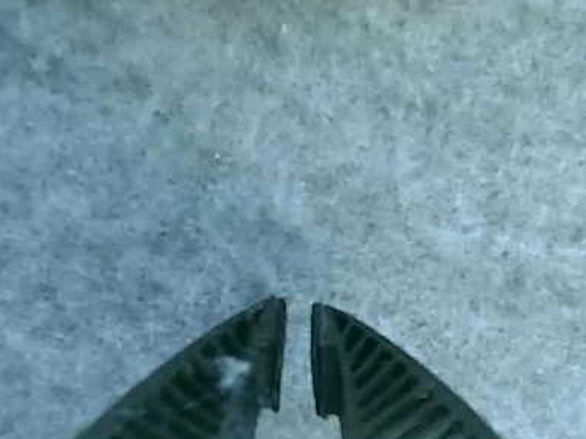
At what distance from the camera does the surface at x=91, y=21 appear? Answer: about 5.4 inches
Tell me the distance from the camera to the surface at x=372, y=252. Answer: about 5.3 inches
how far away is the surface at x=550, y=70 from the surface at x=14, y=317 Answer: about 4.6 inches
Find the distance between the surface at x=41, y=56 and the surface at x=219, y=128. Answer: about 1.4 inches
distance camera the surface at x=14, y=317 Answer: about 5.2 inches
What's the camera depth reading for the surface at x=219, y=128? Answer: about 5.3 inches
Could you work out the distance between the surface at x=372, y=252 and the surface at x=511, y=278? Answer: about 1.1 inches
